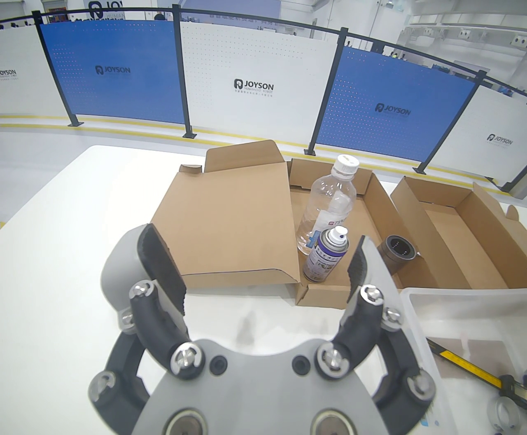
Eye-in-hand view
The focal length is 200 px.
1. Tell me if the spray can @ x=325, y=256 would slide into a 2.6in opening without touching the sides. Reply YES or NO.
YES.
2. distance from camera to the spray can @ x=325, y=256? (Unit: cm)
The depth is 27.7cm.
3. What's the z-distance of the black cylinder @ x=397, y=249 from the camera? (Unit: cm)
I'd say 32.4cm.
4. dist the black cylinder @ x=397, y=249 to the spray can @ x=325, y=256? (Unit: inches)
It comes to 5.7in.
